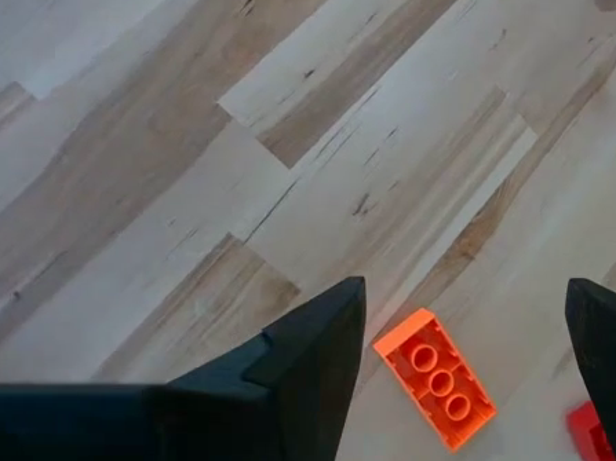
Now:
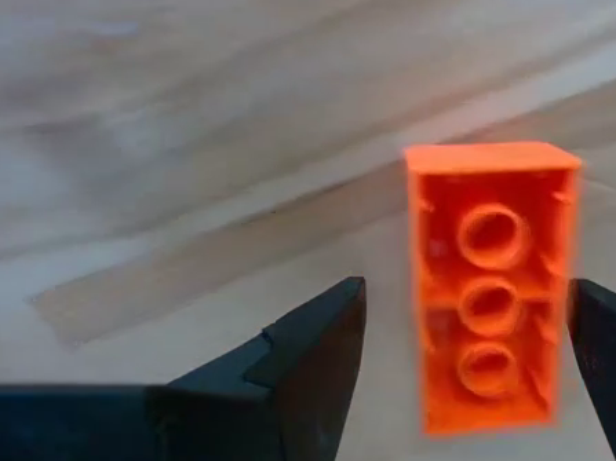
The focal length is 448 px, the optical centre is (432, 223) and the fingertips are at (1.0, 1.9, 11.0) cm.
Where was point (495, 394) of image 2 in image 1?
[467, 415]
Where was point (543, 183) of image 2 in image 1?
[429, 327]
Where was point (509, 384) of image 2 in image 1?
[470, 408]
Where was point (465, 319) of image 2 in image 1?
[435, 394]
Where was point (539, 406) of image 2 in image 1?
[488, 407]
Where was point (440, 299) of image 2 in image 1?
[421, 392]
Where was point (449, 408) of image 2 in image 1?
[454, 434]
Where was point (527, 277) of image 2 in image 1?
[448, 361]
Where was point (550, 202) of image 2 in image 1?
[437, 332]
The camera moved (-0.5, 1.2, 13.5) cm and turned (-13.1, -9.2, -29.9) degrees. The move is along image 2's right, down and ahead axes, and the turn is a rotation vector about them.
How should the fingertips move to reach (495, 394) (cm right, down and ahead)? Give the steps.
Same point in image 1: (467, 415)
Lens distortion: small
With the camera's turn undone = (467, 415) rotated by (13.1, 9.2, 29.9) degrees = (463, 318)
Disparity in y = 318 - 394 = -76 px
Pixels from centre = 318 - 223 = 95 px
Depth = (focal length · move down - pixels from centre · move ahead) / disparity = (448 · 1.2 - 95 · 13.5) / (-76) = (537.6 - 1282.5) / (-76) = -744.9 / (-76) = 9.8 cm
Right of the camera = (x - centre x) · depth / focal length = (495 - 432) · 9.8 / 448 = 1.4 cm
Down from the camera = (y - centre y) · depth / focal length = (394 - 223) · 9.8 / 448 = 3.7 cm
From the fingertips = (right, down, depth) - fingertips = (1.4, 3.7, 9.8) - (1.0, 1.9, 11.0) = (0.4, 1.8, -1.2) cm
Is that point where the fingertips would close? maybe
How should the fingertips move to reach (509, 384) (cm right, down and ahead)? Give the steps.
Same point in image 1: (470, 408)
Lens distortion: small
With the camera's turn undone = (470, 408) rotated by (13.1, 9.2, 29.9) degrees = (468, 314)
Disparity in y = 314 - 384 = -70 px
Pixels from centre = 314 - 223 = 91 px
Depth = (focal length · move down - pixels from centre · move ahead) / disparity = (448 · 1.2 - 91 · 13.5) / (-70) = (537.6 - 1228.5) / (-70) = -690.9 / (-70) = 9.9 cm
Right of the camera = (x - centre x) · depth / focal length = (509 - 432) · 9.9 / 448 = 1.7 cm
Down from the camera = (y - centre y) · depth / focal length = (384 - 223) · 9.9 / 448 = 3.6 cm
From the fingertips = (right, down, depth) - fingertips = (1.7, 3.6, 9.9) - (1.0, 1.9, 11.0) = (0.7, 1.7, -1.1) cm
Is that point where the fingertips would close? maybe
